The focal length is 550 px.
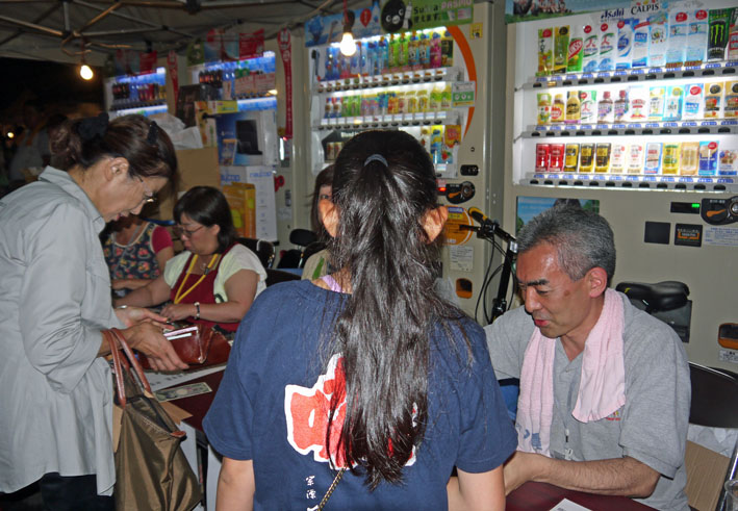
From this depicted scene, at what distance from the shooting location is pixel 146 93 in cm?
725

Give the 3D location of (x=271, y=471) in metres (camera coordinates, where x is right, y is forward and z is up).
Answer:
(-0.20, 1.10, -0.44)

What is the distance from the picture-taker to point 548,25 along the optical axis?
4.06 m

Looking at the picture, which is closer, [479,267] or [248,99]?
[479,267]

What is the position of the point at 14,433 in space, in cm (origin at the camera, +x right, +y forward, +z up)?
(-113, 174, -57)

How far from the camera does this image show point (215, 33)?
6082mm

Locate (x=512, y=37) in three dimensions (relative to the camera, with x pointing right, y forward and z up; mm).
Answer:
(1090, 4145, 1651)

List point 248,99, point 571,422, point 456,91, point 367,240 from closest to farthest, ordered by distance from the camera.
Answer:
point 367,240, point 571,422, point 456,91, point 248,99

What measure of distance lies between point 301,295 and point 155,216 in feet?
18.1

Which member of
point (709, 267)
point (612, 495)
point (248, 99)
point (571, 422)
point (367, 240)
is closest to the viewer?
point (367, 240)

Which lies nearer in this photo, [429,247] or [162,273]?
[429,247]

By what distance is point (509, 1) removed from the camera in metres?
4.07

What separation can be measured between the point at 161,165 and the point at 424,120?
2865 millimetres

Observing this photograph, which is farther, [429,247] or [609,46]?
[609,46]

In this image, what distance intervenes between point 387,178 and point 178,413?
152 cm

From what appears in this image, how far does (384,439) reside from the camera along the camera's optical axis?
102 centimetres

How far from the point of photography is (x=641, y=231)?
12.3ft

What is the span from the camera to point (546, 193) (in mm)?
4105

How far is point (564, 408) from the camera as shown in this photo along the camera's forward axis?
186cm

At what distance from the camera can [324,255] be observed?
3055 mm

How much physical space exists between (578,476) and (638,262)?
2.64 metres

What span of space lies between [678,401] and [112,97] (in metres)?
8.09

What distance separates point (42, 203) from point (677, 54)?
3.83m
